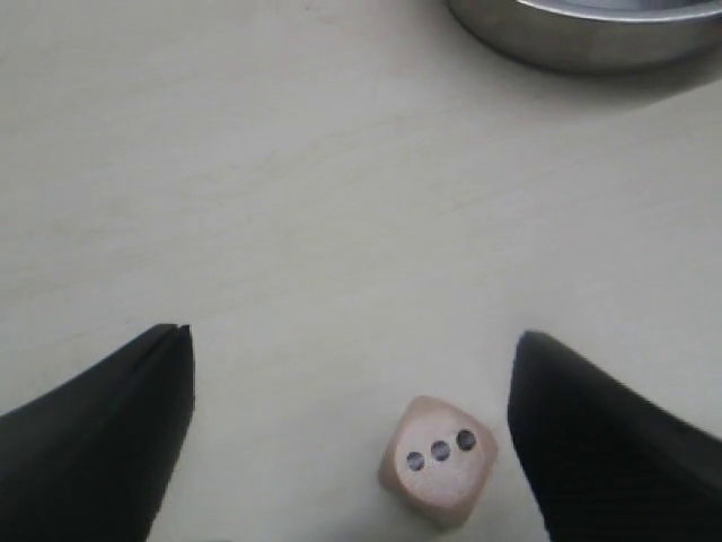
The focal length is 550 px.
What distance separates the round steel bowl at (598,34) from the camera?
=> In this image, the depth of the round steel bowl at (598,34) is roughly 22.0 cm.
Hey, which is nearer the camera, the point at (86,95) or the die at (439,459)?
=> Of the point at (86,95) and the die at (439,459), the one in front from the camera's view is the die at (439,459).
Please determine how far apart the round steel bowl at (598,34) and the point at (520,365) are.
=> A straight line from the round steel bowl at (598,34) to the point at (520,365) would be 16.3 cm long.
